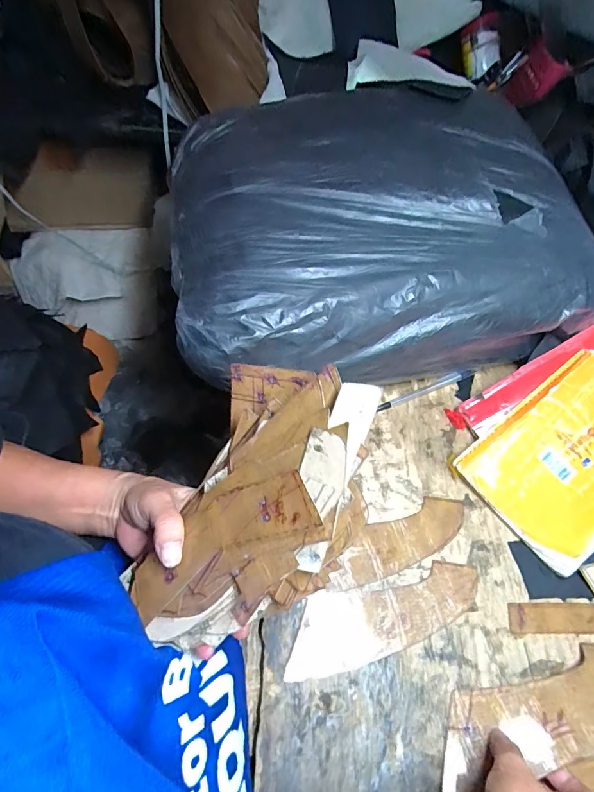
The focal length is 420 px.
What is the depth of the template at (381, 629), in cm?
38.1
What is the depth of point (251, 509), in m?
0.267
